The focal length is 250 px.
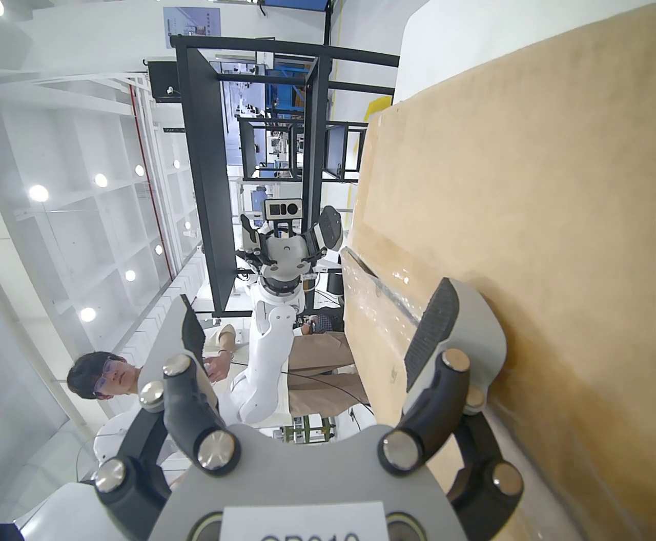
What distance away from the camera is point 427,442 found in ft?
0.185

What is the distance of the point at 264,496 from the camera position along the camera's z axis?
49mm

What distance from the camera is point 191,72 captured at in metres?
0.563

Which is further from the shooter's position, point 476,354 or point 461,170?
point 461,170

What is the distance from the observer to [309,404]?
908mm

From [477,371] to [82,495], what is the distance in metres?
0.601

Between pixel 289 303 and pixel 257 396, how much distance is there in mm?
260

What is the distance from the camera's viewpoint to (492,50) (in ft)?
0.862

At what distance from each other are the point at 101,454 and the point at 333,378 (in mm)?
683

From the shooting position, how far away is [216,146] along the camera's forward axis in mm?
760

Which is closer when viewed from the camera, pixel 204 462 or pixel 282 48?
pixel 204 462

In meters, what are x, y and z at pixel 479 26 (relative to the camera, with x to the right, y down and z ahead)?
(0.203, -0.301, 0.276)

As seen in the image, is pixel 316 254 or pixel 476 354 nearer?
pixel 476 354

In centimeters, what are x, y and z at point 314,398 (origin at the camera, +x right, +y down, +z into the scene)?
(-1.6, 48.9, 90.4)

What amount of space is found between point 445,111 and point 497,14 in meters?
0.293

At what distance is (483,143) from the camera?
0.314 feet

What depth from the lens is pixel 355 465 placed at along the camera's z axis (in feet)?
0.177
